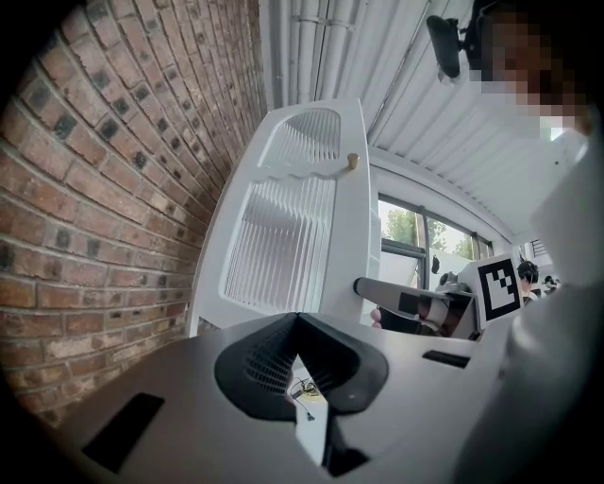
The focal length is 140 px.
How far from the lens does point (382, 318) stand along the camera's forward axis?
0.566 ft

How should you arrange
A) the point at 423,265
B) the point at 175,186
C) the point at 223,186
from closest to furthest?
the point at 175,186, the point at 223,186, the point at 423,265

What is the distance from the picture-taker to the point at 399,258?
154.9 cm

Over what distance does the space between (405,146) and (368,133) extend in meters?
0.454

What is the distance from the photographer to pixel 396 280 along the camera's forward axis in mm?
1519

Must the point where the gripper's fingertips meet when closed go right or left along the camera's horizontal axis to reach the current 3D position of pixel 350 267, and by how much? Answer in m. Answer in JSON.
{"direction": "right", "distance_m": 0.054}

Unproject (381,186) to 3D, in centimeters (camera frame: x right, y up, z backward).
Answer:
(100.4, 68.2, -155.1)

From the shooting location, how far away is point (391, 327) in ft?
0.537

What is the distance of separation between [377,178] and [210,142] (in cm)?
154.3

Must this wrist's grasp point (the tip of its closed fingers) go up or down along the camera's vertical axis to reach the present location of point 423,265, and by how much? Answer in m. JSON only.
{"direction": "down", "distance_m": 0.240}

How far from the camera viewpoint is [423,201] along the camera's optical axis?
5.174 feet

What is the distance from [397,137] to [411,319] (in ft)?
6.049

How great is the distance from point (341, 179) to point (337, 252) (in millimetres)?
117

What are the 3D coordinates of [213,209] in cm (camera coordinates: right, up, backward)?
(-41.1, 15.7, -61.3)

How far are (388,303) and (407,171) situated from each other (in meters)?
1.860

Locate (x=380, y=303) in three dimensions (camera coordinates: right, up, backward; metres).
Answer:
(0.093, -0.071, -0.144)

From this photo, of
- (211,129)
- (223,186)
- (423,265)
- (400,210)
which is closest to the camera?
(211,129)

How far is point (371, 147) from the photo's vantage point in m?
1.331

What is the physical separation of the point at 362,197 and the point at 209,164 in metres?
0.616

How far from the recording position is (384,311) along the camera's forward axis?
0.171 m

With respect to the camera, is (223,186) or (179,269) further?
(223,186)

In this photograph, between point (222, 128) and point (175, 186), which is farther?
point (222, 128)

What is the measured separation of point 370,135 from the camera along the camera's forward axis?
4.051 ft

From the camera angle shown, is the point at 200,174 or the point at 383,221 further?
the point at 383,221

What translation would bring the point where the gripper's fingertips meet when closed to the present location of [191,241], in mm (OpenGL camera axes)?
(-449, 56, -387)

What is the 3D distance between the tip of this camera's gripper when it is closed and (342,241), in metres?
0.099

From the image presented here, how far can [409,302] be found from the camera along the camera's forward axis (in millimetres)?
122
